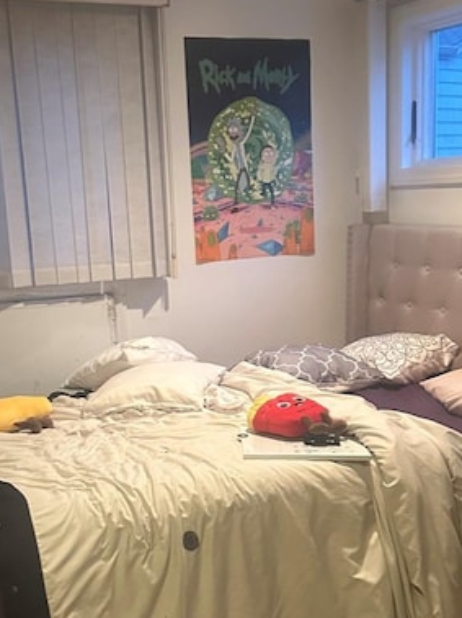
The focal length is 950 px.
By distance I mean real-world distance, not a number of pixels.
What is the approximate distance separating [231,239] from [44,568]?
2219mm

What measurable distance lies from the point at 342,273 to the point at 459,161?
790mm

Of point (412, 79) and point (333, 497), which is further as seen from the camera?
point (412, 79)

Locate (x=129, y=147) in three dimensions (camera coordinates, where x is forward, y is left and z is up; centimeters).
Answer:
(396, 41, 65)

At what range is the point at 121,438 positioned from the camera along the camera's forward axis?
9.73 ft

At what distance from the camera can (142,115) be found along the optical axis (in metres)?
3.97

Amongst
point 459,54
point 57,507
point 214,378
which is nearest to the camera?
point 57,507

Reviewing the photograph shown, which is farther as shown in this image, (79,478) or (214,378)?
(214,378)

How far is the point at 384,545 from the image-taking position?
8.52 feet

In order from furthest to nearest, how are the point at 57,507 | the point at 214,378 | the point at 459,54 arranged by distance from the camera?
1. the point at 459,54
2. the point at 214,378
3. the point at 57,507

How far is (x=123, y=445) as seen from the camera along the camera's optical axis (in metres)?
2.88

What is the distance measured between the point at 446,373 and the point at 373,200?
1.12 meters

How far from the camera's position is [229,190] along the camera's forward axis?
13.9 feet

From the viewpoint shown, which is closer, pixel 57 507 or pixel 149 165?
pixel 57 507

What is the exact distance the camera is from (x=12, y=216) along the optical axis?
3.75 meters

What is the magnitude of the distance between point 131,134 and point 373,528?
2042mm

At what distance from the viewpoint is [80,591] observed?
7.54ft

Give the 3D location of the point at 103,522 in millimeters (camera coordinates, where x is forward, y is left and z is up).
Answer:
(2368, 321, -538)

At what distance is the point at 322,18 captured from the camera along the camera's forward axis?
4.39m

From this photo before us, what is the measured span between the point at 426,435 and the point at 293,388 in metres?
0.65

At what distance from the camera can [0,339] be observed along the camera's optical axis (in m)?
3.79

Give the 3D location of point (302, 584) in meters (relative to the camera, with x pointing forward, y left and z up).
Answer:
(2.52, -0.19, -0.75)

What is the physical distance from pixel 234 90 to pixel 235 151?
0.26 metres
